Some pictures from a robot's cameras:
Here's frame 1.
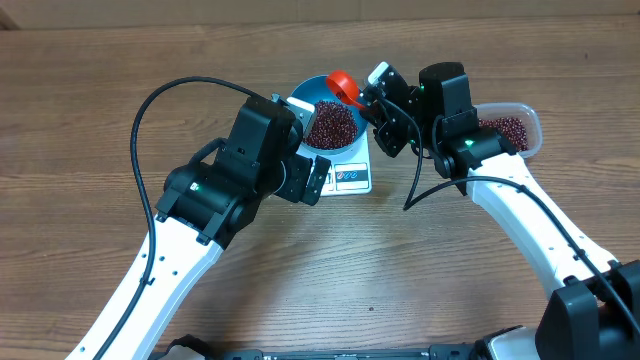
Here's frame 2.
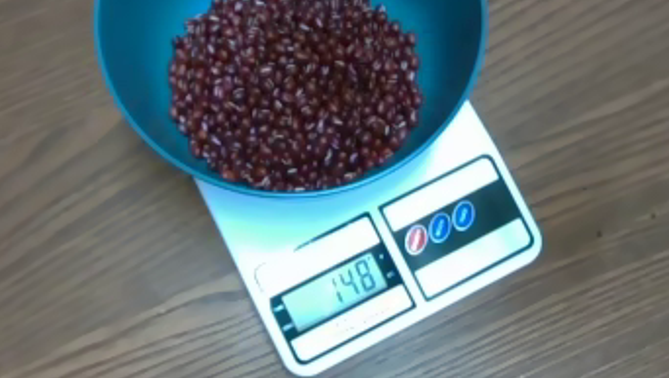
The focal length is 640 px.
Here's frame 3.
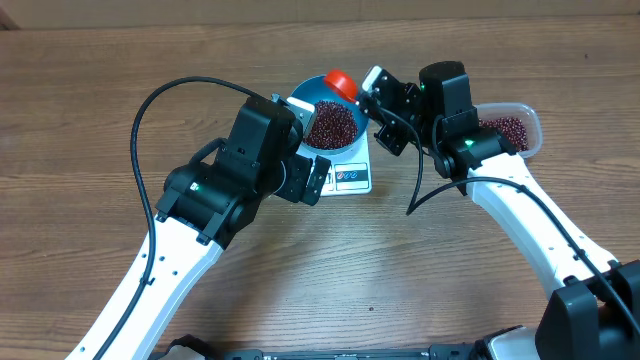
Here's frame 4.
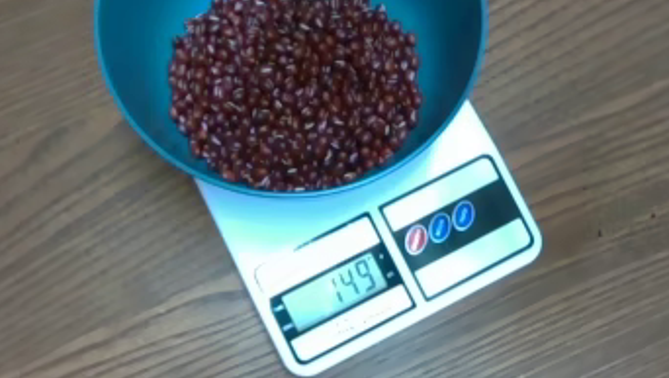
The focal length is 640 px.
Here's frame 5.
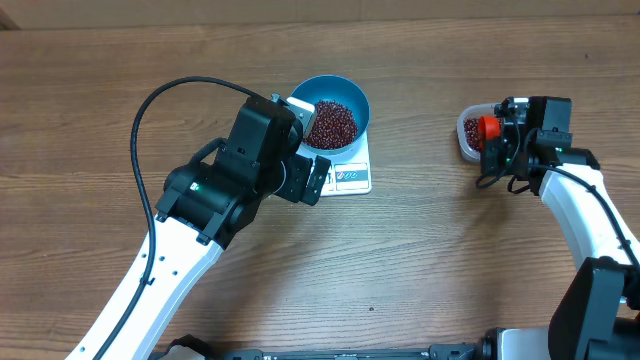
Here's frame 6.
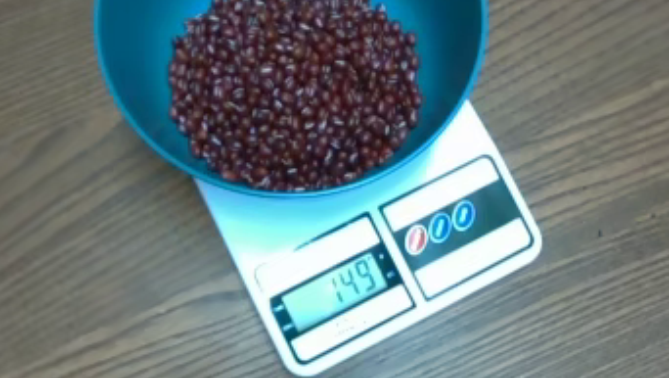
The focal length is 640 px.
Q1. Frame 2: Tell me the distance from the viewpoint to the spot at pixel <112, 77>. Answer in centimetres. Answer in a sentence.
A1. It's 27.0cm away.

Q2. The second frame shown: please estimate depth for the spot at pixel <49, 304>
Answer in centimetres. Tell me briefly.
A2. Depth: 34.1cm.

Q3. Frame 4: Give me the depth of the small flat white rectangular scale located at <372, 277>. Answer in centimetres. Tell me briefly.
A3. Roughly 33.1cm from the viewpoint.

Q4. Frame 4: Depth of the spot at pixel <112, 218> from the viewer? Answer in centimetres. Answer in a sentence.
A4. That's 35.5cm.

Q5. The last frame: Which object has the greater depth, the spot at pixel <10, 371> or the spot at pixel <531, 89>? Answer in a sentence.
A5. The spot at pixel <531, 89> is the more distant one.

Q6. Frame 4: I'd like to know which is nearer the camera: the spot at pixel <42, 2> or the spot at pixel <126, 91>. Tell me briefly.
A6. The spot at pixel <126, 91>.

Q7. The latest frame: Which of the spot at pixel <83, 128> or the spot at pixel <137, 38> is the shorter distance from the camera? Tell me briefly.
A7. Looks like the spot at pixel <137, 38>.

